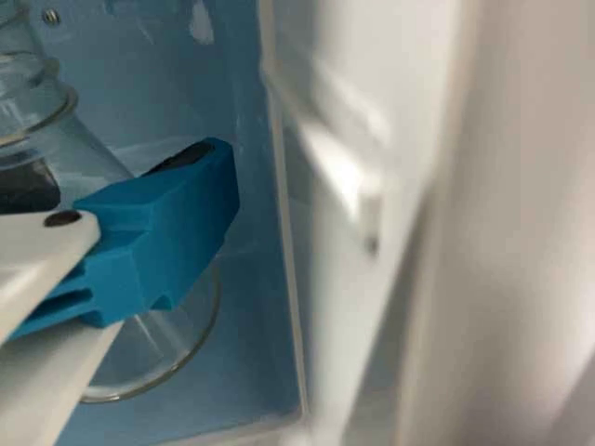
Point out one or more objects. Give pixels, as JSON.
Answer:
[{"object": "clear glass flask", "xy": [177, 344]}]

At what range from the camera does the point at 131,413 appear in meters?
0.191
